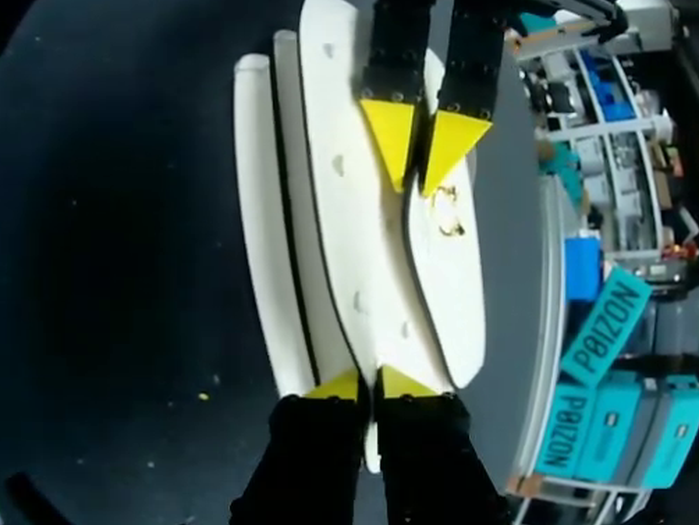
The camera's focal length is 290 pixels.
the spot at column 447, row 366 depth estimate = 14 cm
the spot at column 529, row 159 depth (from camera) = 45 cm
shallower of the spot at column 403, row 25 and the spot at column 275, row 307 = the spot at column 403, row 25
